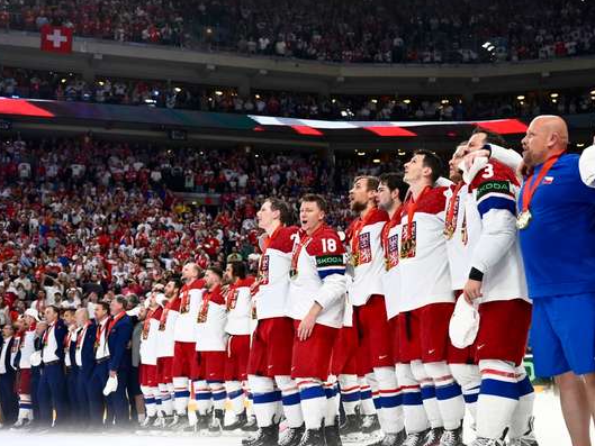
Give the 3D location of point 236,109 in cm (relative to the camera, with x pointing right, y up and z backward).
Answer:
(-245, 460, -3531)

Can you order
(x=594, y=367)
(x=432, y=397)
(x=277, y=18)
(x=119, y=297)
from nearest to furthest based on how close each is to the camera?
(x=594, y=367) < (x=432, y=397) < (x=119, y=297) < (x=277, y=18)

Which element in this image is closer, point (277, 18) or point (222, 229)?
point (222, 229)

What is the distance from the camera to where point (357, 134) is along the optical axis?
35954mm

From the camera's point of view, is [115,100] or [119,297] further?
[115,100]

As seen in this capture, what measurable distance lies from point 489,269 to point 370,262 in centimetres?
209

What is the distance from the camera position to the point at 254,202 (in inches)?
1247

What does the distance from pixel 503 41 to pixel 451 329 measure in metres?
32.5

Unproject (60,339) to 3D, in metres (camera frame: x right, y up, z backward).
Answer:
(-3.69, -1.81, -13.87)

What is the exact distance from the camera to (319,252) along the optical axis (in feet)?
23.8

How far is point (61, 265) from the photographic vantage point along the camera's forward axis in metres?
23.1

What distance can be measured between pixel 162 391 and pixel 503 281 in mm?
7989

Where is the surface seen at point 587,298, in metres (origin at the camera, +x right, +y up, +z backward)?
(1.59, -0.41, -4.76)

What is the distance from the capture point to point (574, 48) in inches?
1357

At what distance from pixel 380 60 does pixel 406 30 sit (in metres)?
2.31

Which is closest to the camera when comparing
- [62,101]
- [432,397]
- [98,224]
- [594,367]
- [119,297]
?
[594,367]

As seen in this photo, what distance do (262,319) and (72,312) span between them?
7.65 metres

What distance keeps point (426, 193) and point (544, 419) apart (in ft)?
16.0

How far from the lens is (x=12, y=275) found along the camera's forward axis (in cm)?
2200

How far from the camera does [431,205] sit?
6.48 meters

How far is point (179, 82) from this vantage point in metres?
36.8

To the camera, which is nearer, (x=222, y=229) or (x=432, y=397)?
(x=432, y=397)

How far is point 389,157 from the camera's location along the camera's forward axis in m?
38.3
